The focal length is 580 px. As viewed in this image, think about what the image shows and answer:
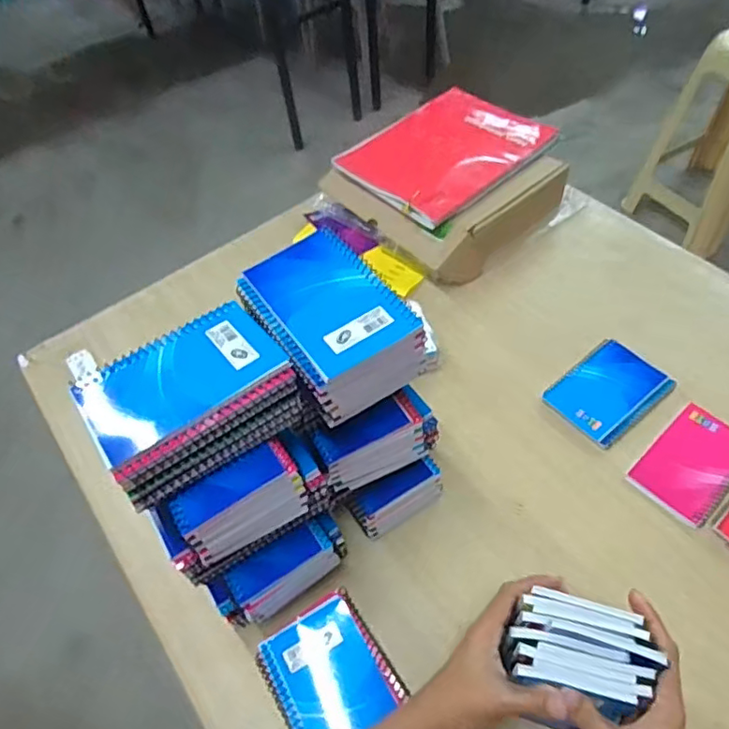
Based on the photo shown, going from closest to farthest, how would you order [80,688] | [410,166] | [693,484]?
[693,484], [410,166], [80,688]

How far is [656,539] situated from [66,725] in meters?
1.473

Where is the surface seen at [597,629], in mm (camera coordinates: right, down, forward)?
(172, 195, 425)

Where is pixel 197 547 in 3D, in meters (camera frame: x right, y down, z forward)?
(-0.117, 0.128, 0.401)

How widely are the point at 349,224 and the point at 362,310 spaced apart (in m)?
0.530

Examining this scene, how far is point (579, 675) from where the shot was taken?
0.409 metres

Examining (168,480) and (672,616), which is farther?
(672,616)

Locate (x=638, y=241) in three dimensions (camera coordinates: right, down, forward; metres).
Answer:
(0.402, -0.181, 0.846)

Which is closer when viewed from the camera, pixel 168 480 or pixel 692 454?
pixel 168 480

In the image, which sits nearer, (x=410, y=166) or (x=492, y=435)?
(x=492, y=435)

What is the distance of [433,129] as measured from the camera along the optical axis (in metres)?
0.946

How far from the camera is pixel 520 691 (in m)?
0.411

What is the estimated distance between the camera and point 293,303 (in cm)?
43.3

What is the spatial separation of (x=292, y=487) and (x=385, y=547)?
0.707 feet

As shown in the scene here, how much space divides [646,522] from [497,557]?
0.162 metres

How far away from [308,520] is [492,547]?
20.9cm

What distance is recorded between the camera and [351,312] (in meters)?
0.421

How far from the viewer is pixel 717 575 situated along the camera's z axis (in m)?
0.562

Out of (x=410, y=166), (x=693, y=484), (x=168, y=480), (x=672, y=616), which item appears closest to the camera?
(x=168, y=480)

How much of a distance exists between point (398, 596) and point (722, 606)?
0.306 m

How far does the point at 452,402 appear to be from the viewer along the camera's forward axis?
0.698 m

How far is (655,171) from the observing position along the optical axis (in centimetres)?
229.7

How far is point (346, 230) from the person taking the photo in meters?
0.917
